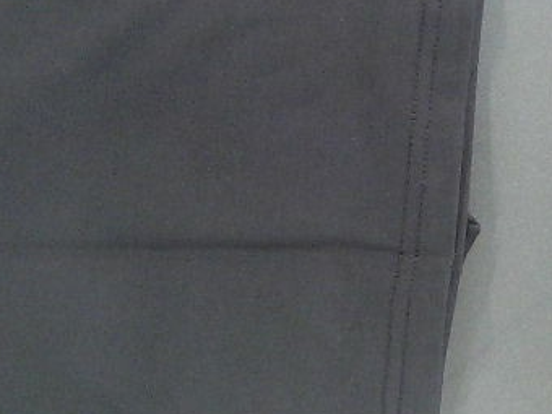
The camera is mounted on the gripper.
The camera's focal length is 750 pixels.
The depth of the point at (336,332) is 29.5 cm.
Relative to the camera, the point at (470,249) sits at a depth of 29.3 cm.
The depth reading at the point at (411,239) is 29.1 cm.
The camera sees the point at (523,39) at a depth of 29.3 cm.
